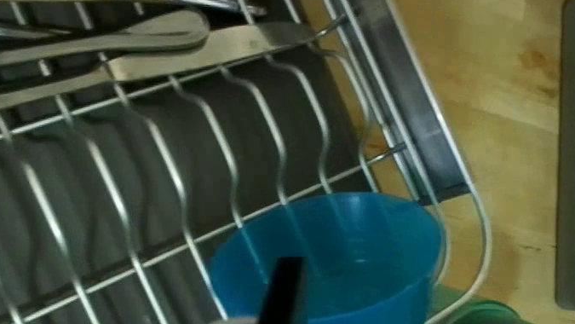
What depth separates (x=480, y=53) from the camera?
1.718ft

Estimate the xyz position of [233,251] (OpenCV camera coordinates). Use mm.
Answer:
(-30, 52, 360)

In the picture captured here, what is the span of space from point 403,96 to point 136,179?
0.540 ft

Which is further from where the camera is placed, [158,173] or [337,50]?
[337,50]

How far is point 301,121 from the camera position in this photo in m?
0.416

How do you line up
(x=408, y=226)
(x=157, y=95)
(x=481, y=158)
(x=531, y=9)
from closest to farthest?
(x=408, y=226)
(x=157, y=95)
(x=481, y=158)
(x=531, y=9)

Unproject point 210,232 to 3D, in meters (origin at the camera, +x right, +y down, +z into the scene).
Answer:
(-0.046, 0.043, 0.383)

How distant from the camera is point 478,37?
0.526 m

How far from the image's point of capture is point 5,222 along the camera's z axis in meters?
0.349

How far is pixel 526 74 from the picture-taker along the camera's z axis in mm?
536

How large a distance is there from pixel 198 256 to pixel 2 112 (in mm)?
130

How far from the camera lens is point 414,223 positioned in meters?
0.325

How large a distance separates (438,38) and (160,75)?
24.5 cm

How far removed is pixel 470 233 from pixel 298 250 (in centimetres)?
18.0

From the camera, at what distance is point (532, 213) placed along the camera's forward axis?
50.9 cm

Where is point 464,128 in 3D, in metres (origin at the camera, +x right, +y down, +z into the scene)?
(0.145, -0.028, 0.502)

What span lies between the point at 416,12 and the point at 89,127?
0.276 meters

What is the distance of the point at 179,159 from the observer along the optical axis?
1.273ft

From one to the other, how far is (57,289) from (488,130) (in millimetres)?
345

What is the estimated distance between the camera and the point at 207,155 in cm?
39.4

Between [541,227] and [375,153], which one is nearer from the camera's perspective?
[375,153]

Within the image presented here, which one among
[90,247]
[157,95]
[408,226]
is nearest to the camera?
[408,226]
